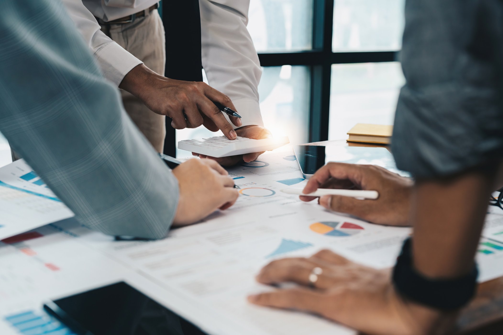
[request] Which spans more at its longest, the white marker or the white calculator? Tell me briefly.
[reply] That would be the white calculator.
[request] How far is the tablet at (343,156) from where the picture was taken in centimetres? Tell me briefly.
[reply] I'd say 125.3 cm.
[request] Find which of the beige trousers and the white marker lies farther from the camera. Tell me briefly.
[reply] The beige trousers is more distant.
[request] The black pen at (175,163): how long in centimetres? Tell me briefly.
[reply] Maybe 13.4 cm.
